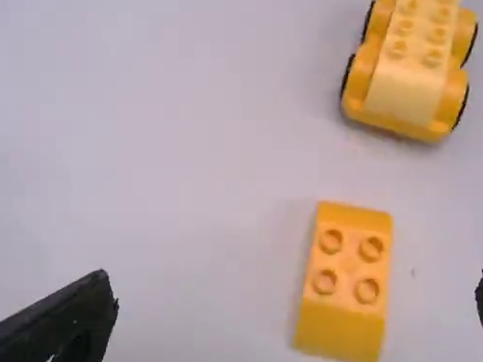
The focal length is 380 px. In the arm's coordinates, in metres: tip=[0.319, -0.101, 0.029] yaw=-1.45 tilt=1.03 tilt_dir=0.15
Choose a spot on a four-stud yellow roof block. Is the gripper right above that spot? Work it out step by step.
Four-stud yellow roof block: pixel (341, 323)
Where the gripper would land: (304, 324)
Error right in the picture ≈ 0.014 m
Error up in the picture ≈ -0.001 m
Picture right, in the arm's axes = (cos(yaw), sin(yaw)) = (cos(-1.45), sin(-1.45)) = (0.121, -0.993)
Picture up, in the arm's axes = (-sin(yaw), cos(yaw)) = (0.993, 0.121)
Move = error right × picture right + error up × picture up = 0.014 × (0.121, -0.993) + (-0.001) × (0.993, 0.121) = (0.001, -0.014) m
New position = tip + move = (0.319, -0.101) + (0.001, -0.014) = (0.320, -0.115) m
Distance to move = √(0.001² + (-0.014)²) = 0.014 m
Lined up (within 0.02 m)? 0.014 < 0.02, so yes
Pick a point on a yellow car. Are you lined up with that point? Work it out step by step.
Yellow car: pixel (405, 82)
Where the gripper would land: (304, 324)
Error right in the picture ≈ 0.050 m
Error up in the picture ≈ 0.098 m
Picture right, in the arm's axes = (cos(yaw), sin(yaw)) = (cos(-1.45), sin(-1.45)) = (0.121, -0.993)
Picture up, in the arm's axes = (-sin(yaw), cos(yaw)) = (0.993, 0.121)
Move = error right × picture right + error up × picture up = 0.050 × (0.121, -0.993) + 0.098 × (0.993, 0.121) = (0.103, -0.038) m
New position = tip + move = (0.319, -0.101) + (0.103, -0.038) = (0.422, -0.139) m
Distance to move = √(0.103² + (-0.038)²) = 0.110 m
Lined up (within 0.02 m)? 0.110 ≥ 0.02, so no
